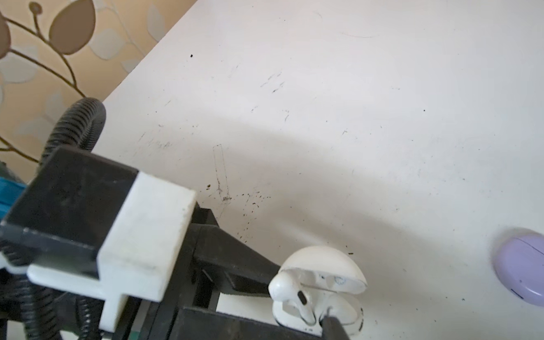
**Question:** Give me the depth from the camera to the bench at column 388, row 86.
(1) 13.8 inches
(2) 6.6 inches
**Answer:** (1) 13.8 inches

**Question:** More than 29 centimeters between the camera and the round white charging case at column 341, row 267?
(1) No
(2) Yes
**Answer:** (1) No

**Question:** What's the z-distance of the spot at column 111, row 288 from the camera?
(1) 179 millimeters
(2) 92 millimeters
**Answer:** (2) 92 millimeters

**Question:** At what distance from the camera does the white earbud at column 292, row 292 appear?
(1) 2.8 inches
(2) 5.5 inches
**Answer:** (2) 5.5 inches

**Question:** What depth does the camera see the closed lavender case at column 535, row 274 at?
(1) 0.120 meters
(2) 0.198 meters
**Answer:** (2) 0.198 meters

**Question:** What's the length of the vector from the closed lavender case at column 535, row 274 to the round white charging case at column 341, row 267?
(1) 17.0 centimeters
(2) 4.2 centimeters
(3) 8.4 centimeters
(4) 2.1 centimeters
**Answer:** (1) 17.0 centimeters

